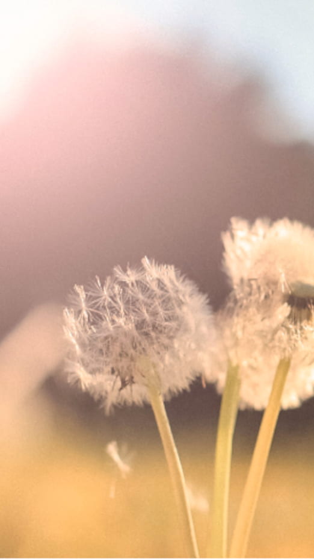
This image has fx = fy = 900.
Operator: What's the dandelion seed at <138, 334>'s width?
Robot: About 4.3 centimetres across.
Operator: What's the z-distance of the dandelion seed at <138, 334> from the camera?
Robot: It's 24.4 centimetres away.
